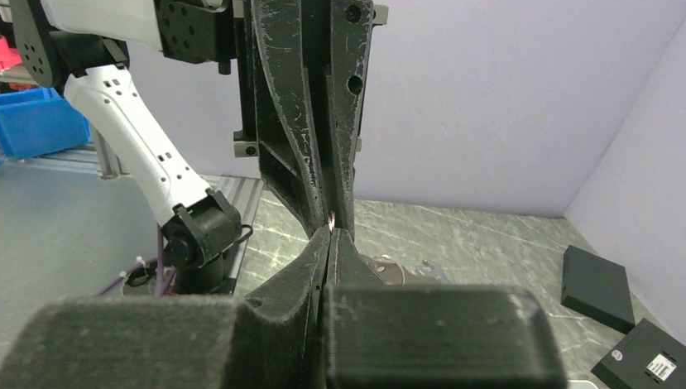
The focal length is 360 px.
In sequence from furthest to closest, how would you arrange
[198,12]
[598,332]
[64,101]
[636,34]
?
1. [64,101]
2. [636,34]
3. [598,332]
4. [198,12]

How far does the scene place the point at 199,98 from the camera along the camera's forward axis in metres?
0.667

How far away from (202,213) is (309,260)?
1.217ft

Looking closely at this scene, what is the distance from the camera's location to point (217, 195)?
0.459 m

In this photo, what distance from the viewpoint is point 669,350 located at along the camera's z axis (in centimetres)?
51.6

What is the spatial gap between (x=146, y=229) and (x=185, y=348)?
65.4cm

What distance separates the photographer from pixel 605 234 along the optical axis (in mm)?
734

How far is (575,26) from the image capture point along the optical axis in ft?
2.015

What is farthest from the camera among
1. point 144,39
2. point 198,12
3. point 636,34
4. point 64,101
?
point 64,101

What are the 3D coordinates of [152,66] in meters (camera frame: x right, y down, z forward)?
(-0.335, -0.225, 0.630)

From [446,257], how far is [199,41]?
53.9 cm

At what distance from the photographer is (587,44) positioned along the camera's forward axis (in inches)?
24.95

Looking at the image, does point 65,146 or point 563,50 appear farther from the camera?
point 65,146

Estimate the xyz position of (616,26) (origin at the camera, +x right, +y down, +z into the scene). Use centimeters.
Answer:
(48.3, -29.6, 61.8)

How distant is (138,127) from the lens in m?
0.424

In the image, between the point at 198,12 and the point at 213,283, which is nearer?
the point at 198,12

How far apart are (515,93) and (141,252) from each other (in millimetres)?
715

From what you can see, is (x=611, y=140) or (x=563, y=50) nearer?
(x=563, y=50)

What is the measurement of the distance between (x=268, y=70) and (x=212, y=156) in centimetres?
62.4

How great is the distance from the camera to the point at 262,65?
0.167m

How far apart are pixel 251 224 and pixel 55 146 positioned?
468 mm

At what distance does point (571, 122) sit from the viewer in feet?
2.364

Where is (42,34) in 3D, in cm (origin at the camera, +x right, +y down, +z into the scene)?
(-31.0, -16.5, 37.1)
